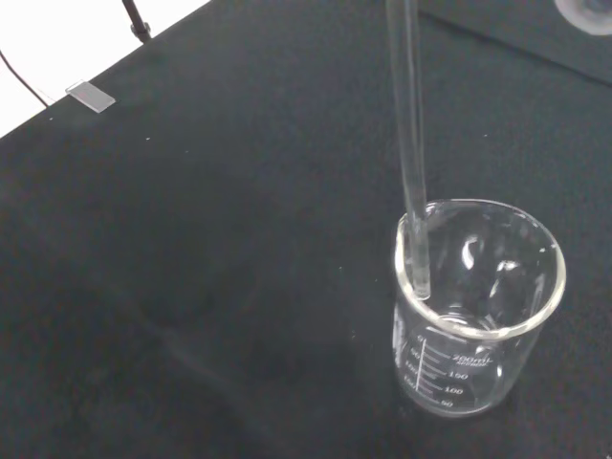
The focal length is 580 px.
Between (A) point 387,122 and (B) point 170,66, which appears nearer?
(A) point 387,122

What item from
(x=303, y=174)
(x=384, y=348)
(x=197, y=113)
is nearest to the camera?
(x=384, y=348)

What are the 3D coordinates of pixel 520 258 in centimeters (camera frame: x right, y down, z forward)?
(9.5, 1.3, 26.2)

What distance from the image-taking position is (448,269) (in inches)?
11.37

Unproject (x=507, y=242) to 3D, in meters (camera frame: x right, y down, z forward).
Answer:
(0.090, 0.005, 0.266)

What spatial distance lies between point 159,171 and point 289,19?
210mm

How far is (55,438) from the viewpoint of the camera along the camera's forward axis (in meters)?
0.309

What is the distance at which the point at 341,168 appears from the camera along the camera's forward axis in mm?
418

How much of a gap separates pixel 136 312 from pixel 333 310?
0.119 m

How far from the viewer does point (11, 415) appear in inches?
12.56

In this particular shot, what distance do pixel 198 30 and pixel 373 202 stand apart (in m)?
0.263

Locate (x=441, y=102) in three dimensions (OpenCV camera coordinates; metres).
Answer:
(0.103, -0.099, 0.455)

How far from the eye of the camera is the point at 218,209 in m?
0.402

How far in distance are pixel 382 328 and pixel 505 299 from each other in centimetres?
7.9

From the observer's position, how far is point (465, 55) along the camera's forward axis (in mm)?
490

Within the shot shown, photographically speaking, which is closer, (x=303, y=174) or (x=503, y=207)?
(x=503, y=207)

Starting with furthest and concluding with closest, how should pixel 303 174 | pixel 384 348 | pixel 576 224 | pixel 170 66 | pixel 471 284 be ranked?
pixel 170 66 → pixel 303 174 → pixel 576 224 → pixel 384 348 → pixel 471 284

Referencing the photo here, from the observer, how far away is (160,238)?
38.9cm

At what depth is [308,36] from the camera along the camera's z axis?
523 millimetres

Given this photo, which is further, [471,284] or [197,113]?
[197,113]

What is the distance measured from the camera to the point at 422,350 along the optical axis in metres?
0.260

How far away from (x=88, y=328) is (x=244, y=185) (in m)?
0.140

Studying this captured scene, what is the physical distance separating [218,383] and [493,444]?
0.146 metres
